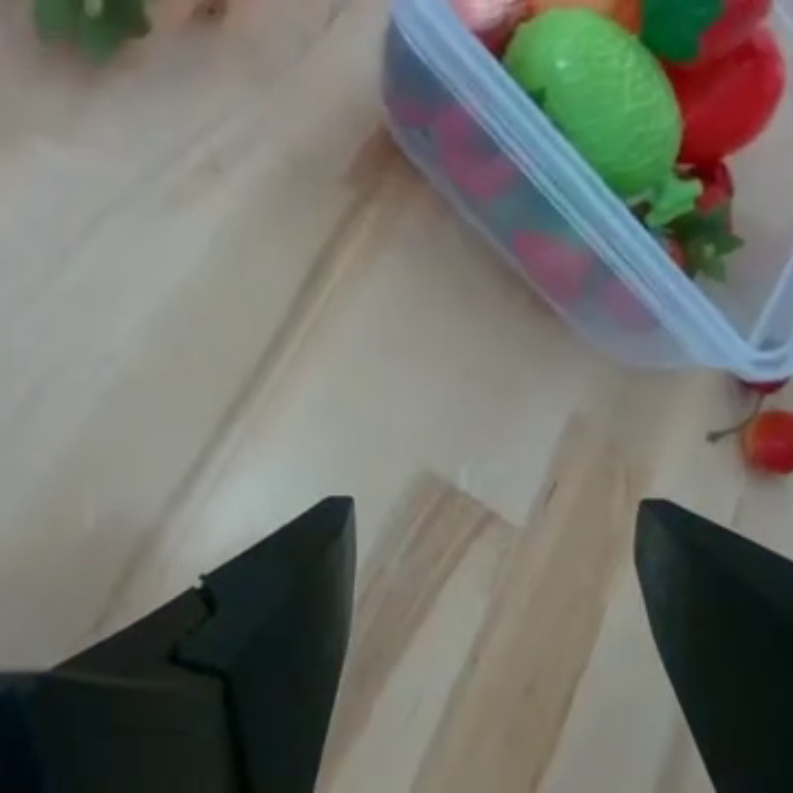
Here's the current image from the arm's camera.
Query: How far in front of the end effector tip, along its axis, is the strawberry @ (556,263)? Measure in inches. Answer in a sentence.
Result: Projected onto the approach axis, the distance from the fingertips to the strawberry @ (556,263) comes to 5.4 in.
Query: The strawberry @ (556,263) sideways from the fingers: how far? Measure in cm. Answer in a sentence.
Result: The left/right displacement of the strawberry @ (556,263) relative to the tool tip is 2.9 cm to the right.
